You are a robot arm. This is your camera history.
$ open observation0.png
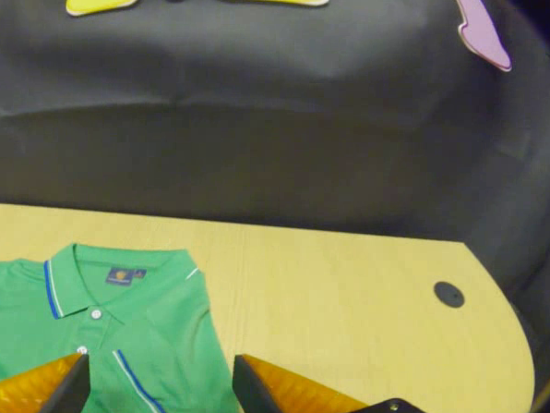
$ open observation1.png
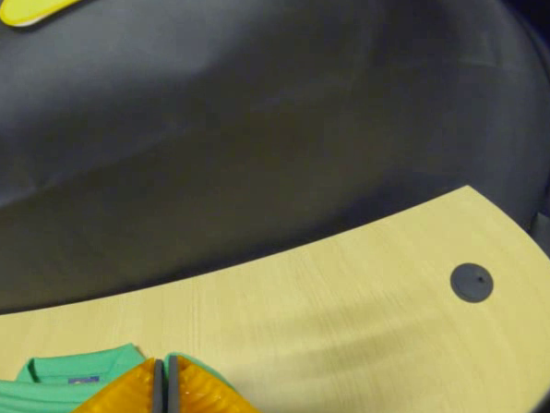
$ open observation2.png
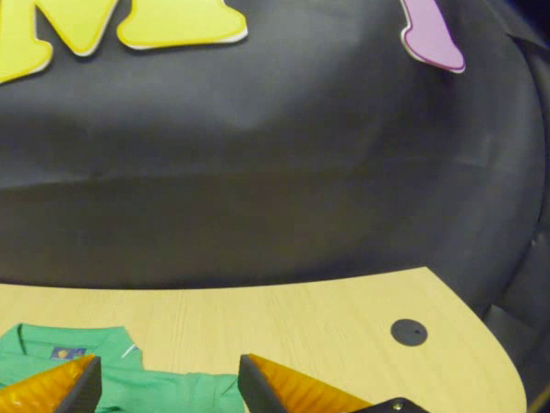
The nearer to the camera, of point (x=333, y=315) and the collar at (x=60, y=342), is the collar at (x=60, y=342).
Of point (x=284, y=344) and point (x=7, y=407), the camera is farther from point (x=284, y=344).
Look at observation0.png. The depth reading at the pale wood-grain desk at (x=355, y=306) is 30 cm.
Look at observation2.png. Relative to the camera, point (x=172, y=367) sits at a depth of 25 cm.
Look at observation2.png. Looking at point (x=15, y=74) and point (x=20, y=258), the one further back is point (x=20, y=258).
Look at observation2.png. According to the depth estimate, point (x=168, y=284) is 38 cm from the camera.
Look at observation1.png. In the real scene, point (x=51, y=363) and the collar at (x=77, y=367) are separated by 4 cm, point to point.
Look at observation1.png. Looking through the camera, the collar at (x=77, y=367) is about 22 cm away.
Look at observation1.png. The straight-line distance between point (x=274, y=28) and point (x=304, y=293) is 28 cm.
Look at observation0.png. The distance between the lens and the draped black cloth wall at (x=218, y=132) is 36 cm.
